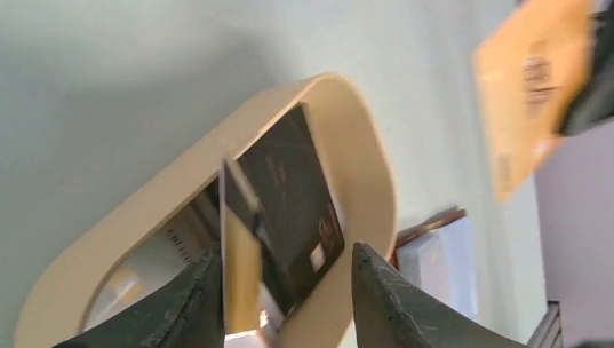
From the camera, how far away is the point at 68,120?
0.167 meters

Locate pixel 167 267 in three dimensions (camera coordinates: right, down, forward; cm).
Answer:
(-5.2, 3.5, 18.1)

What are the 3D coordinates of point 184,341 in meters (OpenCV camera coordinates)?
(-0.021, 0.028, 0.082)

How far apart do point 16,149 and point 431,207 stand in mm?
332

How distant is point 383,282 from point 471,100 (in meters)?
0.462

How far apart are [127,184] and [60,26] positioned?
0.194 ft

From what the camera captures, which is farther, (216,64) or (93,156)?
(216,64)

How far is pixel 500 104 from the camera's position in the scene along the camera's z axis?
0.159m

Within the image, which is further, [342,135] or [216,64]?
[342,135]

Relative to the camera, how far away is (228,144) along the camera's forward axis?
0.185 m

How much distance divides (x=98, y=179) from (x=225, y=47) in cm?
9.3

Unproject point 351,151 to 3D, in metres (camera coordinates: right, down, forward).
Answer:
(0.024, -0.012, 0.265)

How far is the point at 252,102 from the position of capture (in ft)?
0.741

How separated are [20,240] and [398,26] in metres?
0.325

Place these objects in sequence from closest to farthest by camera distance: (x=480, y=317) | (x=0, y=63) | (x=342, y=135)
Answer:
1. (x=0, y=63)
2. (x=342, y=135)
3. (x=480, y=317)

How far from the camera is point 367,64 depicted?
34.7cm

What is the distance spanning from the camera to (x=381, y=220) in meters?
0.266

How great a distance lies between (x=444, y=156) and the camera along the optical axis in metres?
0.453

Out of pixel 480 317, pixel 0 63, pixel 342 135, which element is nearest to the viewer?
pixel 0 63

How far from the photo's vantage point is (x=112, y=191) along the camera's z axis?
178mm

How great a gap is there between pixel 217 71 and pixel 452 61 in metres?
0.326

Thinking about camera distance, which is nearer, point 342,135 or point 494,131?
point 494,131

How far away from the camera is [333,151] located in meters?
0.269
